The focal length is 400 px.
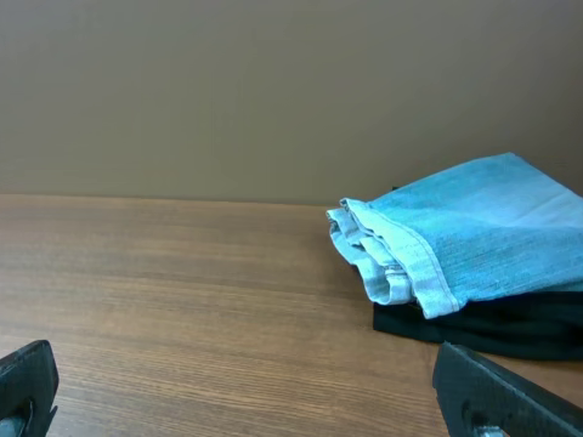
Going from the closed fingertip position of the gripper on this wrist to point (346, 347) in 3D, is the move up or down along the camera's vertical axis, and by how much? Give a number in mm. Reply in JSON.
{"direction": "down", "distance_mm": 82}

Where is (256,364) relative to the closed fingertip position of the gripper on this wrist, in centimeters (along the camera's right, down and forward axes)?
(-2.1, 9.2, 24.5)

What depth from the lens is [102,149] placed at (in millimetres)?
633

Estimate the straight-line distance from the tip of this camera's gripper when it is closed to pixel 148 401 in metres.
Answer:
0.26

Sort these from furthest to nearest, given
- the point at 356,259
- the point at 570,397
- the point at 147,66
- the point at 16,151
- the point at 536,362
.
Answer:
1. the point at 16,151
2. the point at 147,66
3. the point at 356,259
4. the point at 536,362
5. the point at 570,397

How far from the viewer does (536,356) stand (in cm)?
34.6

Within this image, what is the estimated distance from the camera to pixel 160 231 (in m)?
0.56

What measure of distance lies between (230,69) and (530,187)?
1.360 feet

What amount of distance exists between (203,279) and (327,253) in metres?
0.16

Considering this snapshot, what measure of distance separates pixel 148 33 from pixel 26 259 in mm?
353

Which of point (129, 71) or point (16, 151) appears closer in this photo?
point (129, 71)

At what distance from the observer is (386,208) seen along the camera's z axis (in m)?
0.49

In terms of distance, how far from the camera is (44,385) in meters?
0.08

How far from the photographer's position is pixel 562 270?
1.197 ft

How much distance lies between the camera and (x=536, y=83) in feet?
1.72

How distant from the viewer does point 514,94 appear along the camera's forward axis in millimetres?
532

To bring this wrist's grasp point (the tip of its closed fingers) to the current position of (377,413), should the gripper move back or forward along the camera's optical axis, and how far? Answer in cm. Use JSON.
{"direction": "forward", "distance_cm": 20.6}

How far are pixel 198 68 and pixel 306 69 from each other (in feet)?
0.51

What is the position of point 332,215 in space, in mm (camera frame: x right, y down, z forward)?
(48, -4, 488)

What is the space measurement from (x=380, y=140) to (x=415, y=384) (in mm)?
355

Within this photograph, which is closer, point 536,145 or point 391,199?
point 391,199

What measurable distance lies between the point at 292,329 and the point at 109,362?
16.9 cm

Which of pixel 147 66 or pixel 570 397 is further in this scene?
pixel 147 66

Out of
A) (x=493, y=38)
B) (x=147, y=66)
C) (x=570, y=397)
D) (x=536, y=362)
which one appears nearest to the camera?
(x=570, y=397)

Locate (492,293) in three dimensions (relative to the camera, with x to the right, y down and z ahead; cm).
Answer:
(17.5, 6.5, 36.1)

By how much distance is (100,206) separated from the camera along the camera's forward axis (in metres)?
0.64

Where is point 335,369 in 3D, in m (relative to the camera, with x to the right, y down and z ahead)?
(0.037, 0.127, 0.336)
